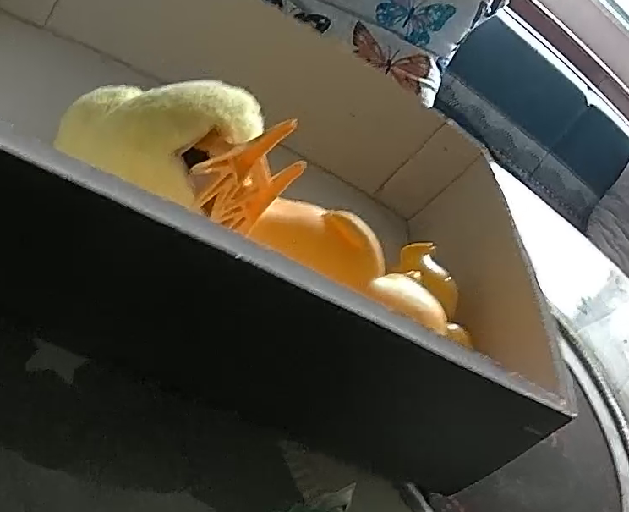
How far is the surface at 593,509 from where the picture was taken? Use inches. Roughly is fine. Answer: Roughly 13 inches.
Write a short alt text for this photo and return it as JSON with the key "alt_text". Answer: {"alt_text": "A tilted view of an open box holding a fuzzy pale yellow item and several shiny orange and yellow toys, with a butterfly-patterned cushion behind it."}
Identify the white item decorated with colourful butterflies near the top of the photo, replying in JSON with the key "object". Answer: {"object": "cushion"}
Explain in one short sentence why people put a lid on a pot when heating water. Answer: A lid traps heat and steam, so the water boils faster and uses less energy.
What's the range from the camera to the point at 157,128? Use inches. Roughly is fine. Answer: Roughly 8 inches.
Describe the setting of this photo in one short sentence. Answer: It looks like a bright indoor room with dark blue padded furniture in the background.
